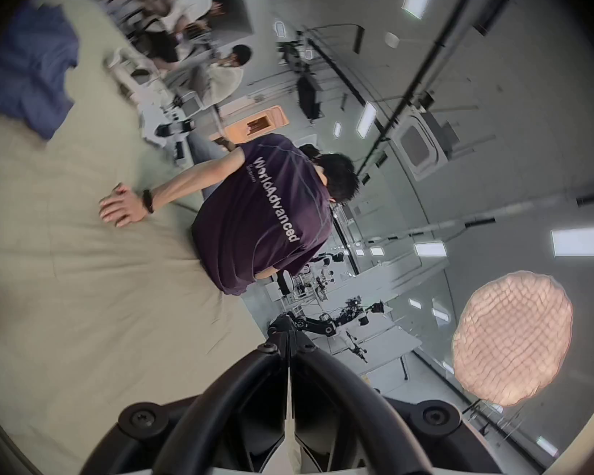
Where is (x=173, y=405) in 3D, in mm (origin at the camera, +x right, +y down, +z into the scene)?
(-43, 59, 47)

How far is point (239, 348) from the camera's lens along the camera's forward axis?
2.060 ft

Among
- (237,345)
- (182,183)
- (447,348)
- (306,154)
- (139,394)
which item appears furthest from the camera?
(447,348)

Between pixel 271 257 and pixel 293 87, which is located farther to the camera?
pixel 293 87

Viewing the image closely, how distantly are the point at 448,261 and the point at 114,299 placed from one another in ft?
23.682

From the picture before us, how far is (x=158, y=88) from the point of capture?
71.3 cm

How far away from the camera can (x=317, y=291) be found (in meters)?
4.231

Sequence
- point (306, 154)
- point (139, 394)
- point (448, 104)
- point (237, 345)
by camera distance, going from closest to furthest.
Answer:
point (139, 394) < point (237, 345) < point (306, 154) < point (448, 104)

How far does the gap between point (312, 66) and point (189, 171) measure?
7.892 metres

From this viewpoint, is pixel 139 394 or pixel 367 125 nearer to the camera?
pixel 139 394

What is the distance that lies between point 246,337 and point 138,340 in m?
0.514

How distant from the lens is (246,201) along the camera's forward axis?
585mm

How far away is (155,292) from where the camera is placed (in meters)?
0.377

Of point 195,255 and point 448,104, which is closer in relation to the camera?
point 195,255

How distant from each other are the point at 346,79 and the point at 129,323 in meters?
6.294

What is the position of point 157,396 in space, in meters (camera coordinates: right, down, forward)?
(-0.246, 0.278, 0.232)

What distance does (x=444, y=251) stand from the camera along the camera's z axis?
3409mm

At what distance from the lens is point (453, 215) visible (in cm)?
442.9

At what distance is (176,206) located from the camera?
2.052 ft

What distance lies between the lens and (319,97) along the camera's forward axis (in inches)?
229.09

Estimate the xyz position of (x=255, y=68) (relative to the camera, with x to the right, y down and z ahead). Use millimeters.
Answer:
(-1437, -6053, 5683)

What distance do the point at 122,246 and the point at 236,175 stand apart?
1.236ft

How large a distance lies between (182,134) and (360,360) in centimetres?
313.0
